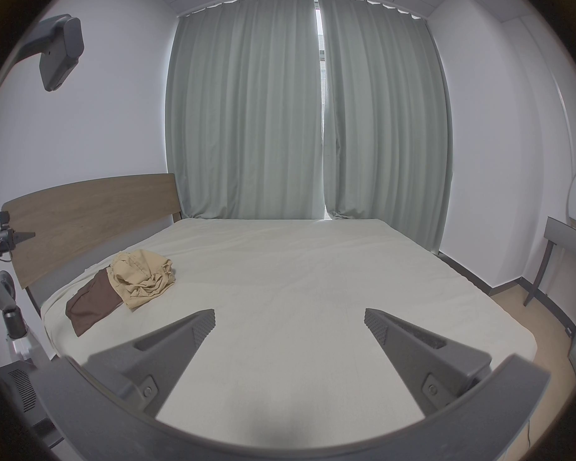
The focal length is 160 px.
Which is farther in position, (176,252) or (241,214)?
(241,214)

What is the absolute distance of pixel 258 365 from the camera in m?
0.287

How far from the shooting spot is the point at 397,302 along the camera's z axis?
1.427 feet

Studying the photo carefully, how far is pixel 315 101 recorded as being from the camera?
3.720ft

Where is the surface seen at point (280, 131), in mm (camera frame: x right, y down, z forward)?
(-66, -828, 1235)

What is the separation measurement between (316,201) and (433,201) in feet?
3.906

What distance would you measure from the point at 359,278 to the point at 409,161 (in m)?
1.307

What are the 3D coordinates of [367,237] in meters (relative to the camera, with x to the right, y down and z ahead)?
(0.511, 0.048, 0.985)

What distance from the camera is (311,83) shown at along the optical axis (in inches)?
42.53

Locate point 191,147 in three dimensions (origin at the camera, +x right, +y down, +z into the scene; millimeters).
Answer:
(-915, -781, 1289)

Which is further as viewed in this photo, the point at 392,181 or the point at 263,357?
the point at 392,181

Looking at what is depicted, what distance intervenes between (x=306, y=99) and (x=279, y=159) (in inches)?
22.73

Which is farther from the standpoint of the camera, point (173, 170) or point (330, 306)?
point (173, 170)

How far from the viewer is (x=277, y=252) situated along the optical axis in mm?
822

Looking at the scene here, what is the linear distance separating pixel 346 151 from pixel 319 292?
1175 millimetres

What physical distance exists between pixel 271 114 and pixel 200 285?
1349 mm

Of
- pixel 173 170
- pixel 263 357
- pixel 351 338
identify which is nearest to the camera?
pixel 263 357

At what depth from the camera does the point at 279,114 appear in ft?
3.892

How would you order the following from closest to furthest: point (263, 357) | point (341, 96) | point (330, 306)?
point (263, 357) < point (330, 306) < point (341, 96)

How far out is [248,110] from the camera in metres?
1.168

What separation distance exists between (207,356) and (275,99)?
163.9 centimetres

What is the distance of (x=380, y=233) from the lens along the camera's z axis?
105.6cm

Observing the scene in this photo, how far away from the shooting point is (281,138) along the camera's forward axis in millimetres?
1262
